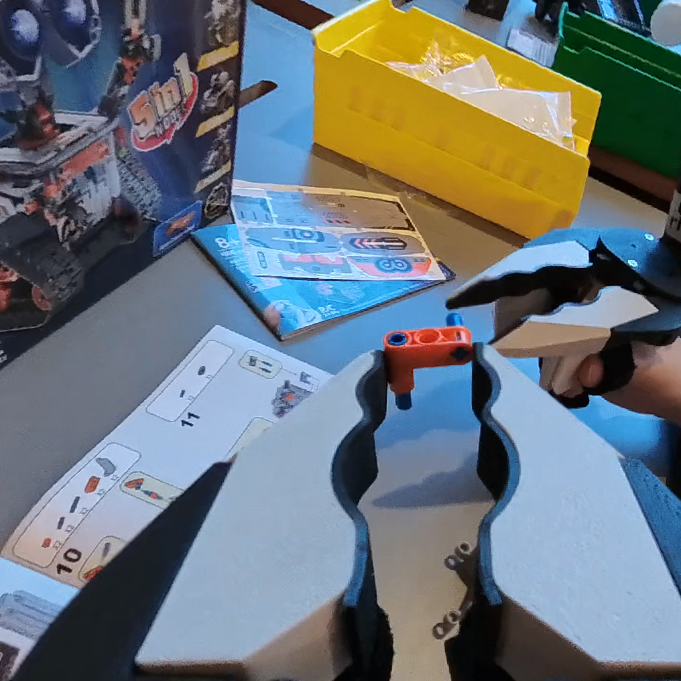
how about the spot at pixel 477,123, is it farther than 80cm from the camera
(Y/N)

N.

